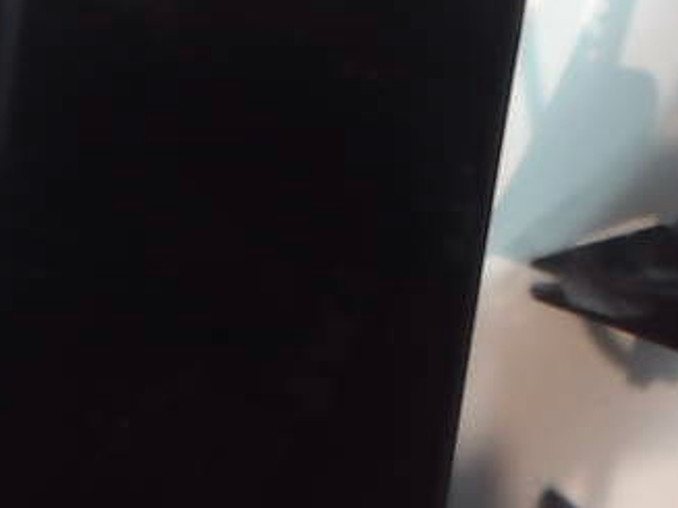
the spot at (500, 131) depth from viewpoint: 14.5 cm
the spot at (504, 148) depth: 16.1 cm
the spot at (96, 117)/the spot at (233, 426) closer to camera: the spot at (96, 117)
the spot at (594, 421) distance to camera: 20.3 cm
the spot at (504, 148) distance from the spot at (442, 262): 2.8 cm
